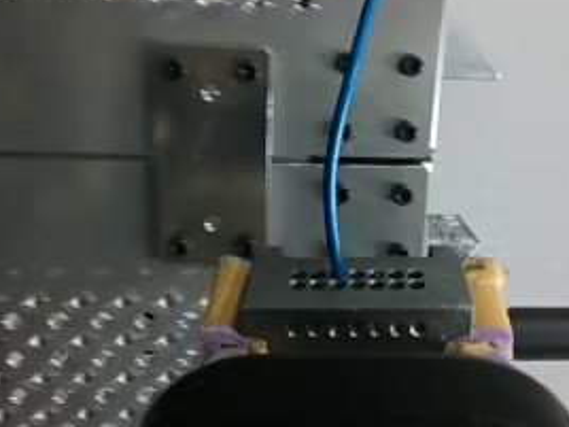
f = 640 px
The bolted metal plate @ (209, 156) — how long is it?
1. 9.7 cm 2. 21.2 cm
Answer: 1. 9.7 cm
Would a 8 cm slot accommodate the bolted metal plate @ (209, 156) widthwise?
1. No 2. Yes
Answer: 2. Yes
